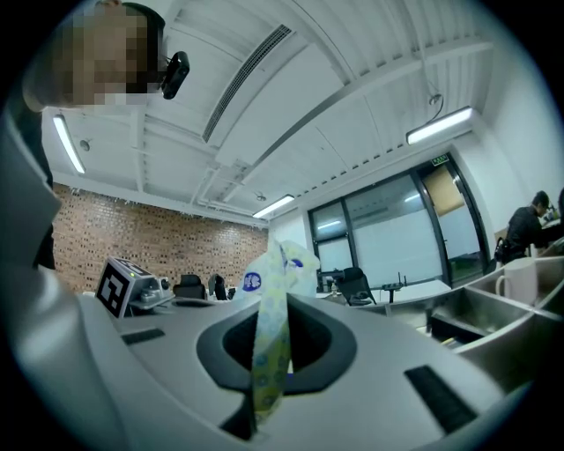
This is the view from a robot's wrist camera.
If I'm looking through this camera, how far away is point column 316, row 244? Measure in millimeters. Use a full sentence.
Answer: In this image, the depth of point column 316, row 244 is roughly 3208 millimeters.
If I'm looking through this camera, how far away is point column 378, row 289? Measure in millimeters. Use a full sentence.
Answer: In this image, the depth of point column 378, row 289 is roughly 2110 millimeters.
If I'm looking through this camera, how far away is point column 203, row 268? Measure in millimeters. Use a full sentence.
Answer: In this image, the depth of point column 203, row 268 is roughly 2820 millimeters.
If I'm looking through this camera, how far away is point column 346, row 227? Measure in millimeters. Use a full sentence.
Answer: In this image, the depth of point column 346, row 227 is roughly 2798 millimeters.
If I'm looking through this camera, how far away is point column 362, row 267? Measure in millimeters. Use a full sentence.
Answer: In this image, the depth of point column 362, row 267 is roughly 2446 millimeters.
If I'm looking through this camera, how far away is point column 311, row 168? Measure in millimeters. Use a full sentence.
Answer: In this image, the depth of point column 311, row 168 is roughly 2441 millimeters.
